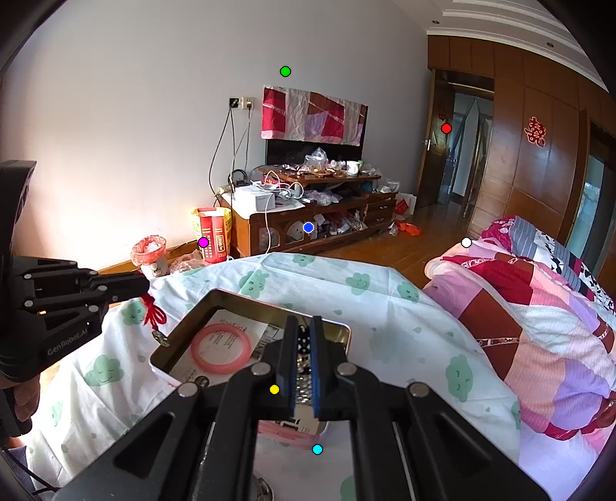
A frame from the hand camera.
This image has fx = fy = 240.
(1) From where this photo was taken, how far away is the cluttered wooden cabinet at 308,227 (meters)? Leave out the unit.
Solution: 1.52
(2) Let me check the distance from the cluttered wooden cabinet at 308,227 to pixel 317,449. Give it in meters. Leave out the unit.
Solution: 1.40
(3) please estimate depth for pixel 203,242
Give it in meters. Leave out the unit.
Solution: 1.36
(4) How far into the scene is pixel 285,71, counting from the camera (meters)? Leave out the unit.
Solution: 1.25
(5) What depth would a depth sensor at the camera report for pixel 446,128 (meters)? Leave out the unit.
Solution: 2.60
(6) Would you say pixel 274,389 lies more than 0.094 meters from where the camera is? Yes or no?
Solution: No.
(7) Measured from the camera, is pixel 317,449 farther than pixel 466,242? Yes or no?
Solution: No.
